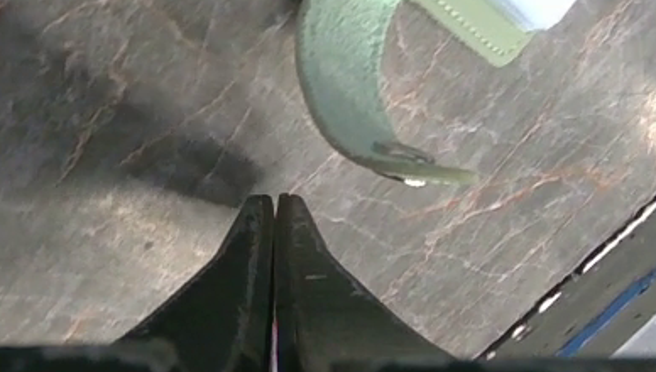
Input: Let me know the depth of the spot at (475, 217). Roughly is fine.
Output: ~216 millimeters
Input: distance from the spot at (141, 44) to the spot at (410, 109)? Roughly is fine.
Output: ~71 millimeters
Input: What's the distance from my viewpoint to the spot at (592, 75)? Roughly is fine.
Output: ~204 millimeters
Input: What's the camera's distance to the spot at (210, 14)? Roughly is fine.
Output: ~117 millimeters
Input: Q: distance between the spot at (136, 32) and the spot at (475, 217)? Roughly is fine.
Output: ~132 millimeters
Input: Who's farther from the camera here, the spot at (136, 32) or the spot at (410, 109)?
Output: the spot at (410, 109)
